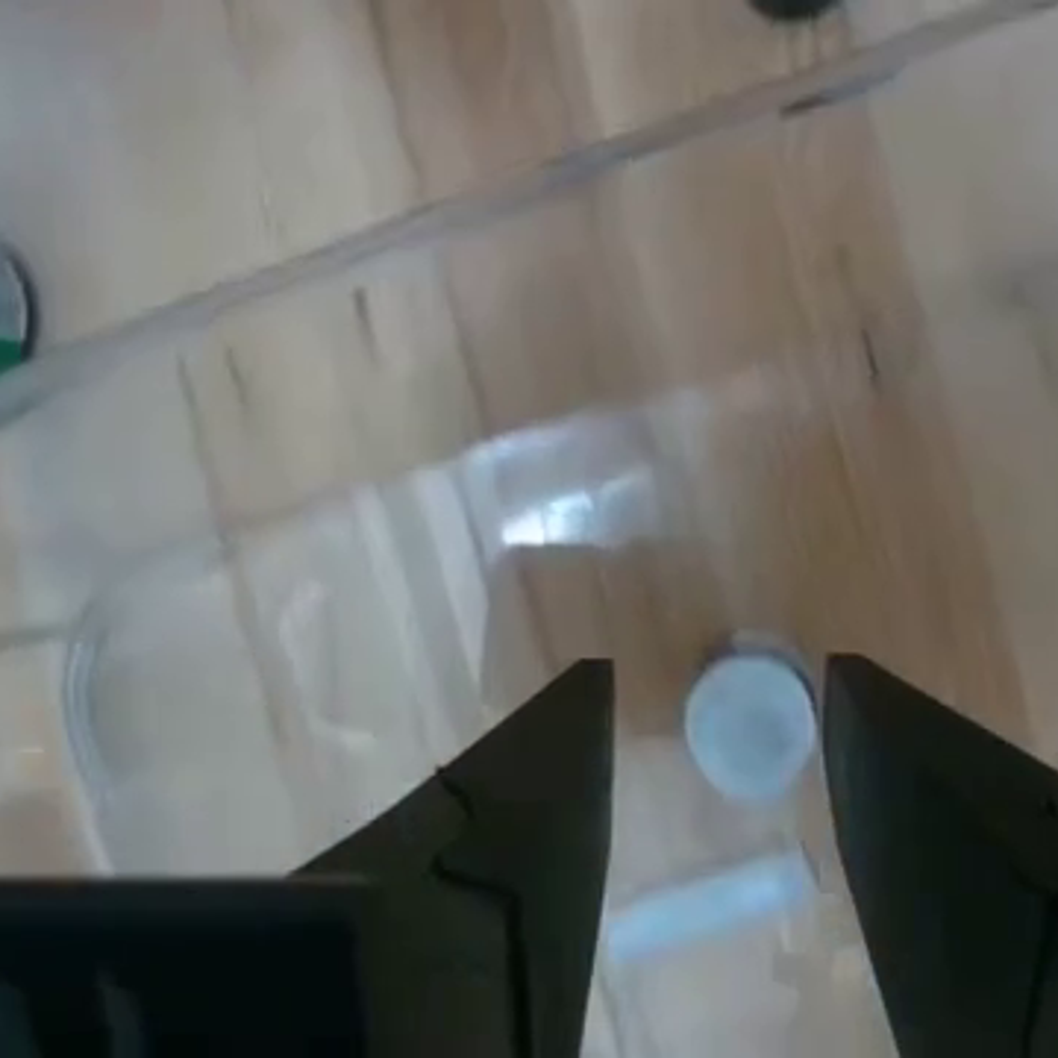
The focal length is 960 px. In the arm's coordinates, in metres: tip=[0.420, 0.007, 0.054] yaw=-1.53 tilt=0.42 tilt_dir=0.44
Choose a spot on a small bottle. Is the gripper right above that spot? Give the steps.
Small bottle: at (747, 721)
Where the gripper would land: (748, 671)
Gap right in the image ~ 0.000 m
Gap up in the image ~ -0.008 m
Image right, in the arm's axes = (cos(yaw), sin(yaw)) = (cos(-1.53), sin(-1.53)) = (0.041, -0.999)
Image up, in the arm's axes = (-sin(yaw), cos(yaw)) = (0.999, 0.041)
Move = gap right * image right + gap up * image up = 0.000 * (0.041, -0.999) + (-0.008) * (0.999, 0.041) = (-0.008, 0.000) m
Target = tip + move = (0.420, 0.007) + (-0.008, 0.000) = (0.412, 0.007) m
Length of the move = sqrt((-0.008)**2 + 0.000**2) = 0.008 m
Lined up (within 0.02 m)? 0.008 < 0.02, so yes
